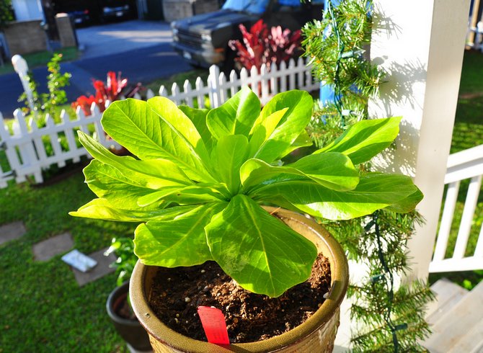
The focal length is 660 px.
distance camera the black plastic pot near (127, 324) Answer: 2.22 m
